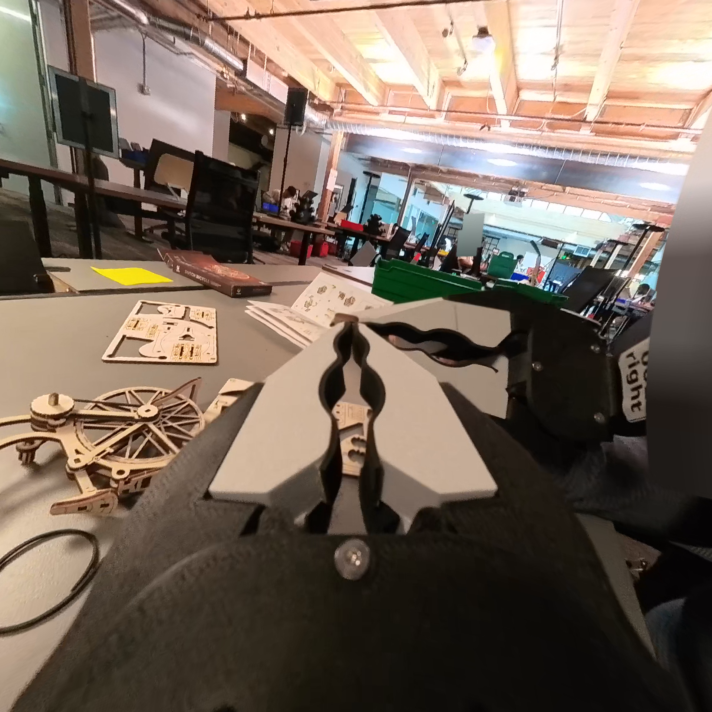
Question: Let me know the depth of the point at 109,701. (Unit: cm) Tell me briefly.
Answer: Looks like 3.7 centimetres.

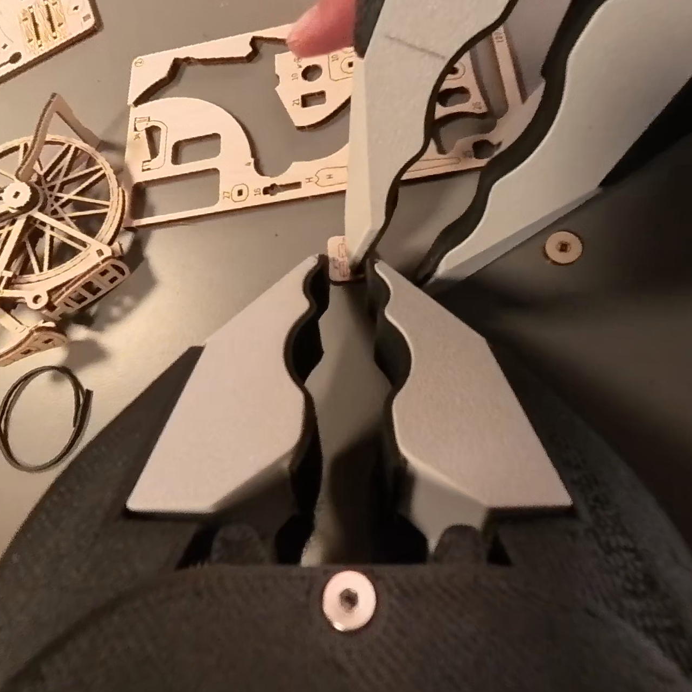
Question: Let me know the depth of the point at 588,534. (Unit: cm) Tell me briefly.
Answer: Looks like 6.3 centimetres.

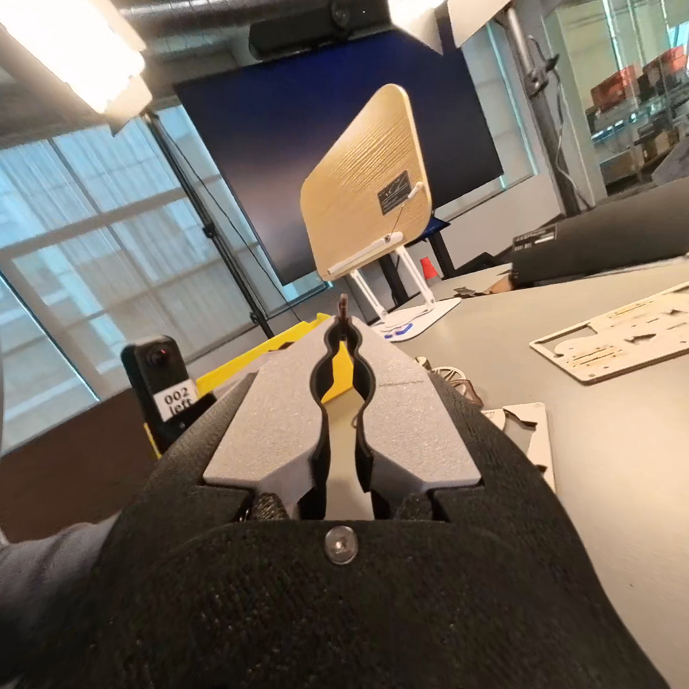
Question: Let me know the depth of the point at 186,190. (Unit: cm) Tell me briefly.
Answer: Looks like 86.0 centimetres.

